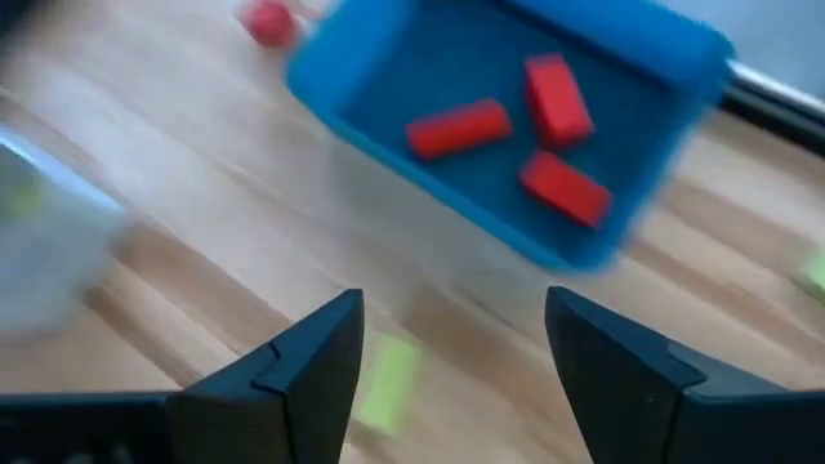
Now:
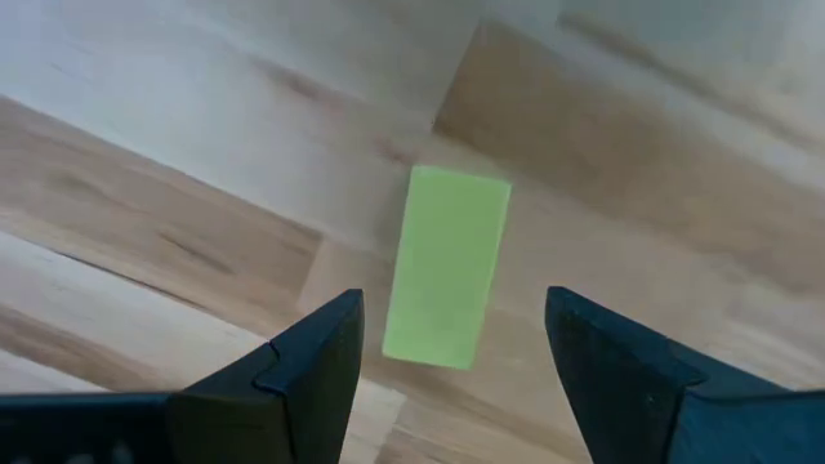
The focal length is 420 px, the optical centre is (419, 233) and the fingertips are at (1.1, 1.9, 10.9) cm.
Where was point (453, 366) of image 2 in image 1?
[388, 434]
